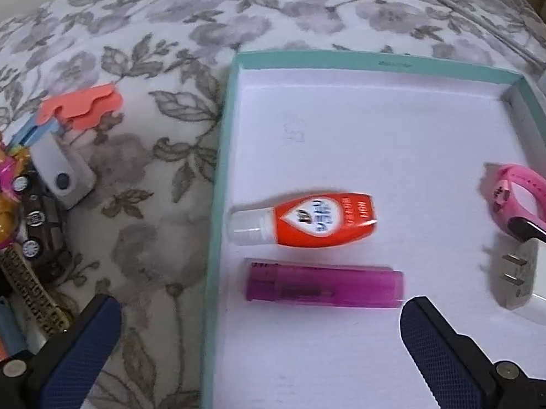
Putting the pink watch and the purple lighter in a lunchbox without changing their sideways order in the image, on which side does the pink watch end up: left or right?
right

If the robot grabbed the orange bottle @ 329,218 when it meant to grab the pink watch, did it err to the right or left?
left

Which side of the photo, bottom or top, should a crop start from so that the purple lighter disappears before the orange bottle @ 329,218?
bottom

